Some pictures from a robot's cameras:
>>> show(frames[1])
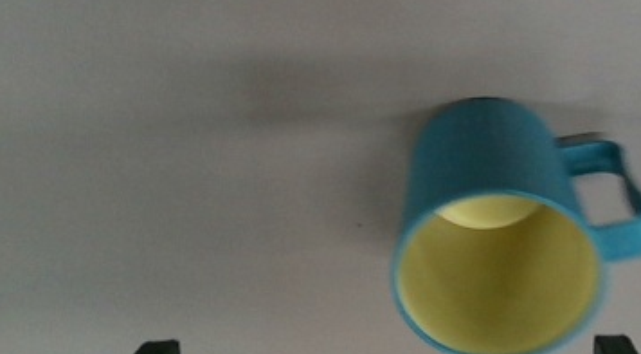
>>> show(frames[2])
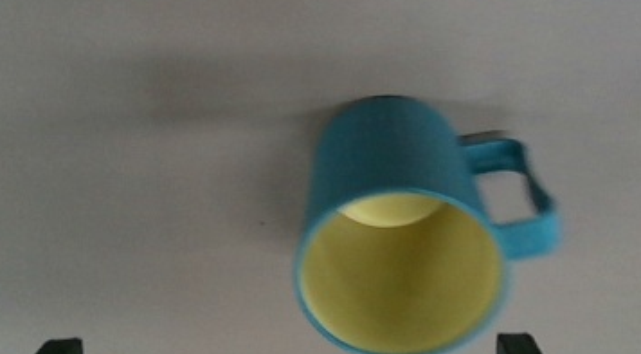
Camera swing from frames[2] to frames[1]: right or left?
left
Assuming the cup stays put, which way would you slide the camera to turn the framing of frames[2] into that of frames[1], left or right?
left
